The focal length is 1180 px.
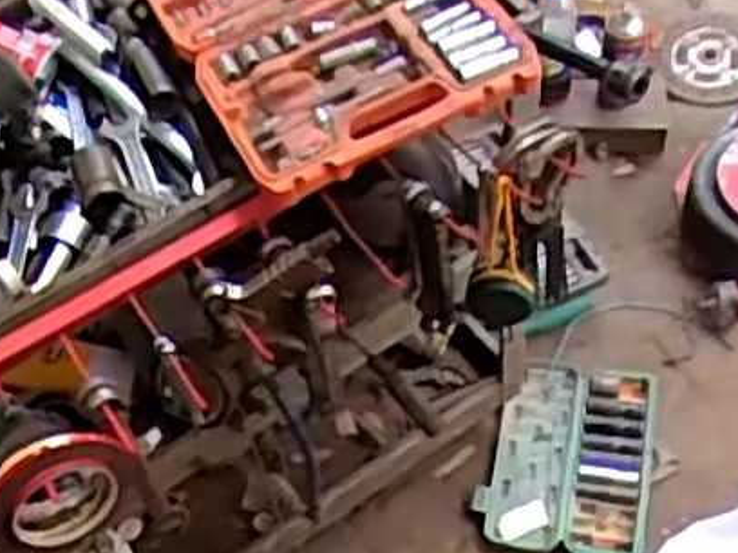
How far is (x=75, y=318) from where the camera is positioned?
2.980 feet

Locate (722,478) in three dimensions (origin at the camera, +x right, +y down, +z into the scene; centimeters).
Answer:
(46.9, 26.8, 156.3)

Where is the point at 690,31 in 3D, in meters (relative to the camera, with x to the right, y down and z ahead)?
(0.514, -0.392, 1.897)

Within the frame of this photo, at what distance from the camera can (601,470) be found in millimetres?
1553

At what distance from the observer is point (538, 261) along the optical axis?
108.6 cm

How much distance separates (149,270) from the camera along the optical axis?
89.6 centimetres

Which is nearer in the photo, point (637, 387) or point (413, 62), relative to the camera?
point (413, 62)

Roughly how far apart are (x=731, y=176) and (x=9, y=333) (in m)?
1.08

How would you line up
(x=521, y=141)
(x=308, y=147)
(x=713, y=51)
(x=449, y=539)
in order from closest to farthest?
(x=308, y=147) < (x=521, y=141) < (x=449, y=539) < (x=713, y=51)

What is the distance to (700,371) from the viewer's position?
1624 millimetres

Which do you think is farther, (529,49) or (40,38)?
(40,38)

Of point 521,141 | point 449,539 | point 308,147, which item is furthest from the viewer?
point 449,539

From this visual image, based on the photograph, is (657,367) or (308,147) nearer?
(308,147)

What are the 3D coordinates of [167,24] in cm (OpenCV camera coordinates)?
(-17.7, -22.1, 103.8)

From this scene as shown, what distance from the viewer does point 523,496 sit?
1.54 metres

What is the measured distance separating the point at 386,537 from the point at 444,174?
62.6 centimetres

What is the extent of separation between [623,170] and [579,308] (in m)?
0.26

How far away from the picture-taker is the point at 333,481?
146.7 centimetres

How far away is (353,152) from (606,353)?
85.1 centimetres

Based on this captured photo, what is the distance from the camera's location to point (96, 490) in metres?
0.91

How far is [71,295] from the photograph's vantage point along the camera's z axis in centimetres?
89.0

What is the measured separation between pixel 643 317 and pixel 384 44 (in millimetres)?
848

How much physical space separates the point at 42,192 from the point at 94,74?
0.12 meters
